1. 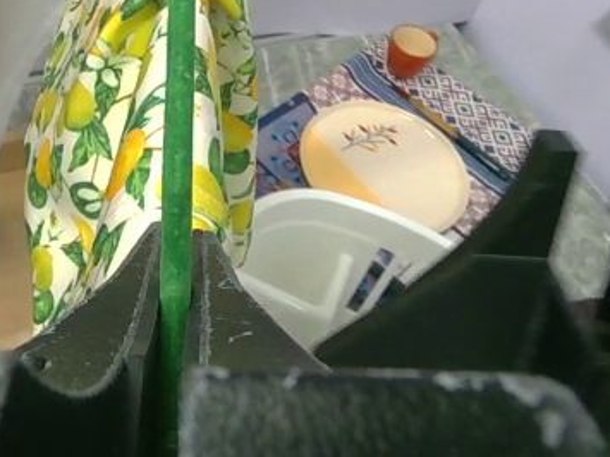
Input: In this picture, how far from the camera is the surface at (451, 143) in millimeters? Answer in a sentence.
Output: The surface at (451, 143) lies at roughly 883 mm from the camera.
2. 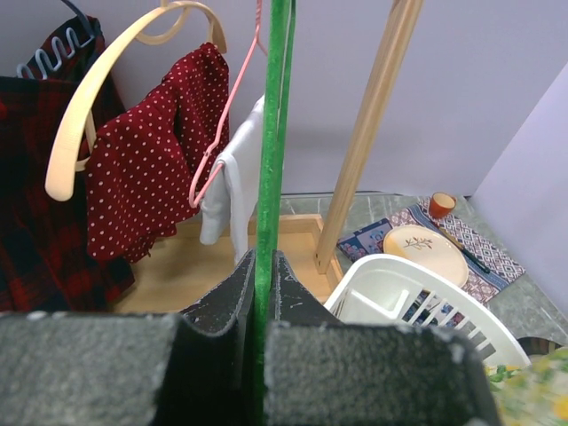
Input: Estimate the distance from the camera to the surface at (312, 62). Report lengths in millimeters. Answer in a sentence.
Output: Seen from the camera, the surface at (312, 62) lies at a depth of 711 mm.
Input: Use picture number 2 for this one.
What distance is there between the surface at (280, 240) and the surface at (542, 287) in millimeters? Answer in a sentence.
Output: The Euclidean distance from the surface at (280, 240) to the surface at (542, 287) measures 667 mm.
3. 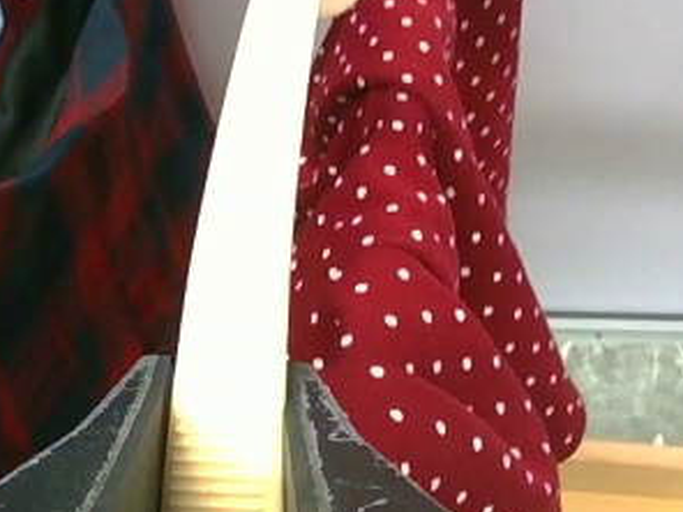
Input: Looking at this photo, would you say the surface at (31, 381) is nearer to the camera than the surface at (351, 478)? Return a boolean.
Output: false
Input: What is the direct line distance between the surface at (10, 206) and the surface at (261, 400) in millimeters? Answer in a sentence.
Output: The straight-line distance between the surface at (10, 206) and the surface at (261, 400) is 199 mm.
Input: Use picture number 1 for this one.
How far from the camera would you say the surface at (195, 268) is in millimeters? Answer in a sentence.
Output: Looking through the camera, the surface at (195, 268) is about 114 mm away.
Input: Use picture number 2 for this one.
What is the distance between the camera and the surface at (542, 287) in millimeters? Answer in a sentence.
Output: The camera is separated from the surface at (542, 287) by 857 mm.
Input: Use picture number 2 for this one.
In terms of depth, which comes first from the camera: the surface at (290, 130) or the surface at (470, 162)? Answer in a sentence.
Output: Out of the surface at (290, 130) and the surface at (470, 162), closest to the camera is the surface at (290, 130).
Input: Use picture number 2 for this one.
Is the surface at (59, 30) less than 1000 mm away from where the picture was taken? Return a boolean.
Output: true
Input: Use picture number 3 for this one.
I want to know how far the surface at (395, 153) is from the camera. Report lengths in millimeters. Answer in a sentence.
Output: The camera sees the surface at (395, 153) at a depth of 235 mm.
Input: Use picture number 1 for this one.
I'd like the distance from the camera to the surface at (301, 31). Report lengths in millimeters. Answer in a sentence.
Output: The camera sees the surface at (301, 31) at a depth of 949 mm.
